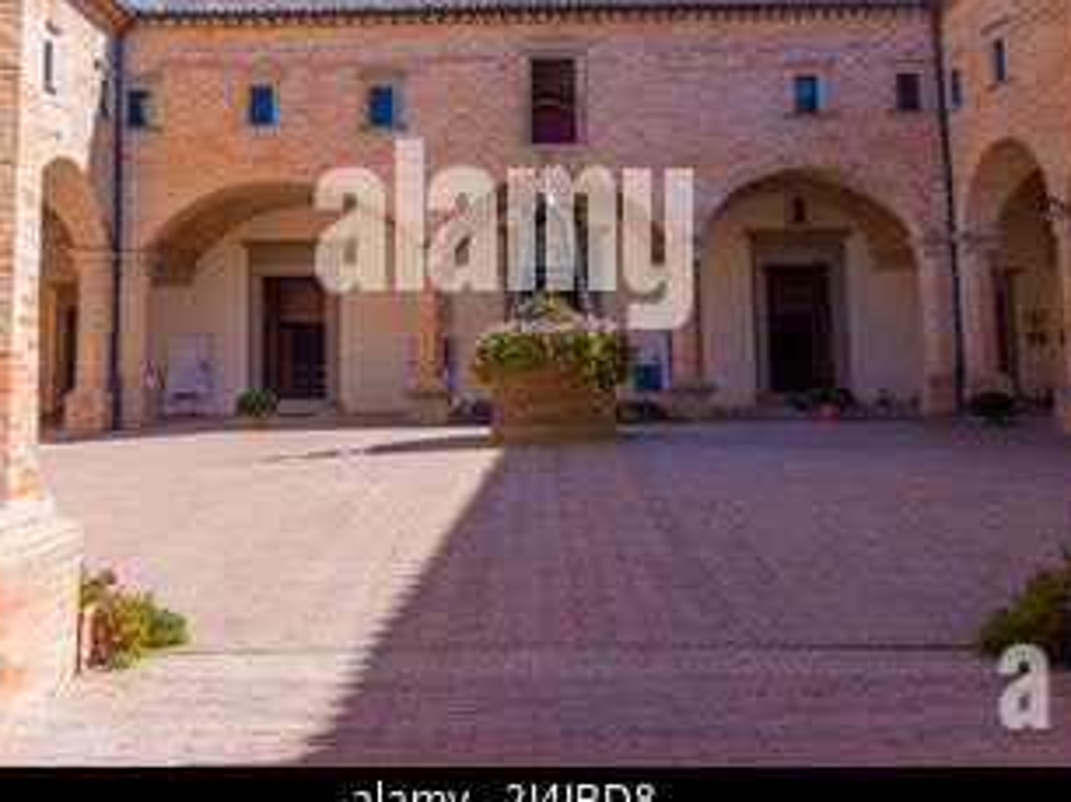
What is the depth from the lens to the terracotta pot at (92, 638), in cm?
489.8
